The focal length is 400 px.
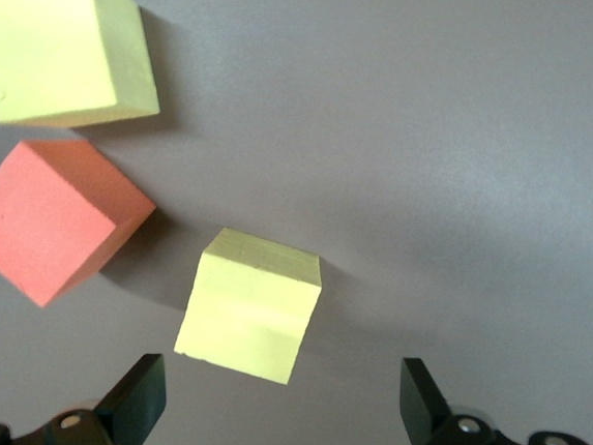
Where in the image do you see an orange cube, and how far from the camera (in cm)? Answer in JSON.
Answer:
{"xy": [51, 219], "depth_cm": 20.1}

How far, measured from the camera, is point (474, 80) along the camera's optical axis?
0.786 feet

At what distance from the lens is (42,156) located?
199 millimetres

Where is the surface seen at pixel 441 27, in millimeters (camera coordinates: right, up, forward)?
(85, 115, 234)

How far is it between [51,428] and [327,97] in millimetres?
207

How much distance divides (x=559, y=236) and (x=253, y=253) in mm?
201

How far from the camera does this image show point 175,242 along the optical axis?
0.867 feet

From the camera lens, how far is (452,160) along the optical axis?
25.0cm

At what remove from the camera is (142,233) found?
26.3 centimetres

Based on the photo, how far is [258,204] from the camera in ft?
0.847

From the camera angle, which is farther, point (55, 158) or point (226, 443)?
point (226, 443)

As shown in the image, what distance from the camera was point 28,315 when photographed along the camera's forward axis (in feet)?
0.905

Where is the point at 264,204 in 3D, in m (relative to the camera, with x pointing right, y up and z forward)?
(-0.020, 0.012, 0.258)

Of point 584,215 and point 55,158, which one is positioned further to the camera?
point 584,215

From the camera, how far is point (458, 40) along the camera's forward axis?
235 mm

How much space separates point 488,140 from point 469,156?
15 mm

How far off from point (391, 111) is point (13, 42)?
19.6 cm

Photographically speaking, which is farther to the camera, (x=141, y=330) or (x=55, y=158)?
(x=141, y=330)
